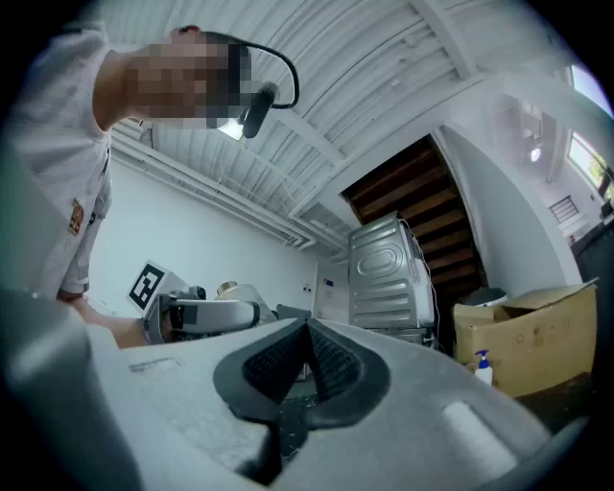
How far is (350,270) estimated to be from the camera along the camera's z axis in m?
1.164

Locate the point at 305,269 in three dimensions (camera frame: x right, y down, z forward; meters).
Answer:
(-0.056, 0.498, 2.795)

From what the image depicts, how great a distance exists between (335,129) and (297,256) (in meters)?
2.143

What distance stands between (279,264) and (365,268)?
1676mm

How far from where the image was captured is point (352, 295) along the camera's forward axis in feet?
3.434

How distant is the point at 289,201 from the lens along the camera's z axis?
7.522 ft

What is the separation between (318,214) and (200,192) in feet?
6.325

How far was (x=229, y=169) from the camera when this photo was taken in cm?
183.7

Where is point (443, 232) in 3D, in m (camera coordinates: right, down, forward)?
(1.765, -0.156, 1.487)

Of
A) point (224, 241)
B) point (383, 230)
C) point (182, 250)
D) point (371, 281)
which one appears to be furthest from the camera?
point (224, 241)

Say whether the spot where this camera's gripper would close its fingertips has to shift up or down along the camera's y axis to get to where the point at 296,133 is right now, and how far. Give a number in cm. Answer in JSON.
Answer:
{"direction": "up", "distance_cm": 129.9}

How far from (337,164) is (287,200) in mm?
1045

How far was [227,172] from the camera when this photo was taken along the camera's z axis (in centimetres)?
188.1

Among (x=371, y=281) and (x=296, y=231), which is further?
(x=296, y=231)

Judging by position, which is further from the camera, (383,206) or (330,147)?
(383,206)

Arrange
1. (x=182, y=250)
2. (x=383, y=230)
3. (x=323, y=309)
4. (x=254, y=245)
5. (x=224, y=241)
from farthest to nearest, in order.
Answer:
(x=323, y=309) > (x=254, y=245) > (x=224, y=241) > (x=182, y=250) > (x=383, y=230)

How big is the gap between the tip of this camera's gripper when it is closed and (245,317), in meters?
0.052

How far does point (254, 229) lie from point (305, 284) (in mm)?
1347

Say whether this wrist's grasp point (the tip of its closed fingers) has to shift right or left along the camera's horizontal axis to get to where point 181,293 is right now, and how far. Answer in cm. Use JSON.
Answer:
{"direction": "left", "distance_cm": 14.8}

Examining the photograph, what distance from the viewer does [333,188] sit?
1721 mm

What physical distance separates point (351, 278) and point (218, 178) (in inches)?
93.66

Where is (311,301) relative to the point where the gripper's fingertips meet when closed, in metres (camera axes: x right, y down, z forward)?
(0.061, 1.004, 2.468)

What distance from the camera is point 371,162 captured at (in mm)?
1369

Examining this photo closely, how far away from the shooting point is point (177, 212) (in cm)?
165.4

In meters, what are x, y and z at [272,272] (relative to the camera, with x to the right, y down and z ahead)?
(-0.578, 0.464, 2.305)

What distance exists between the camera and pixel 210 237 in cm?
186.7

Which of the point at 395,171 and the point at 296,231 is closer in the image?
the point at 395,171
